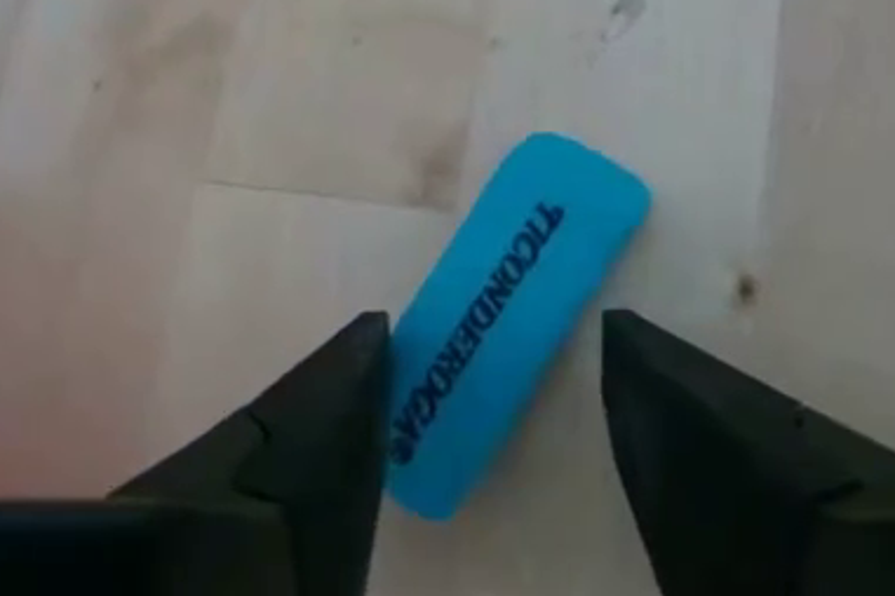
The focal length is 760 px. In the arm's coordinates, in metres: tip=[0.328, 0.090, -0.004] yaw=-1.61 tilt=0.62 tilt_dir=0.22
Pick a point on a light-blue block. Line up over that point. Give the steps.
Light-blue block: pixel (510, 327)
Where the gripper would land: (490, 340)
Error right in the picture ≈ 0.004 m
Error up in the picture ≈ 0.001 m
Picture right, in the arm's axes = (cos(yaw), sin(yaw)) = (cos(-1.61), sin(-1.61)) = (-0.039, -0.999)
Picture up, in the arm's axes = (-sin(yaw), cos(yaw)) = (0.999, -0.039)
Move = error right × picture right + error up × picture up = 0.004 × (-0.039, -0.999) + 0.001 × (0.999, -0.039) = (0.001, -0.004) m
New position = tip + move = (0.328, 0.090) + (0.001, -0.004) = (0.329, 0.086) m
Length of the move = √(0.001² + (-0.004)²) = 0.004 m
Lined up to begin with (within 0.02 m)? 0.004 < 0.02, so yes
